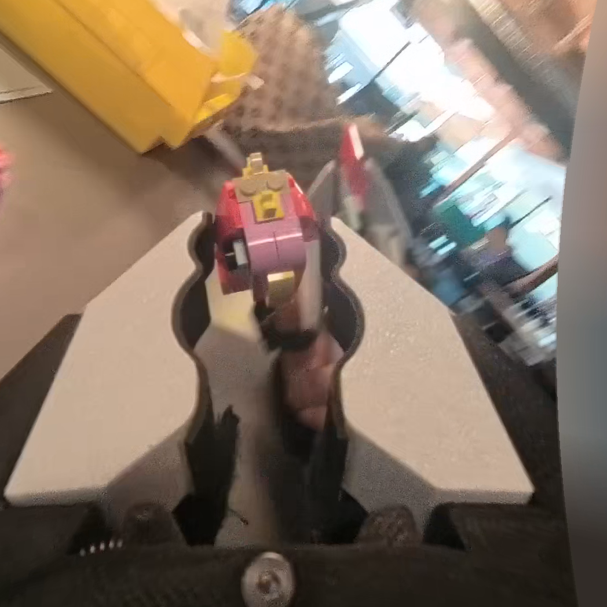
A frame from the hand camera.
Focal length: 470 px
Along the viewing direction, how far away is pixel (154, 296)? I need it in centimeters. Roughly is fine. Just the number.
10
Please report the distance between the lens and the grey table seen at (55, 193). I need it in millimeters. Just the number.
251
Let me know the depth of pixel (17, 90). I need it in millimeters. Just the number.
291
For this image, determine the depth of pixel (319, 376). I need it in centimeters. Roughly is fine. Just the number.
25
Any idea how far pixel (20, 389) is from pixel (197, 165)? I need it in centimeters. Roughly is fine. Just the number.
43
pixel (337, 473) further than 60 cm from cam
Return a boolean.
False
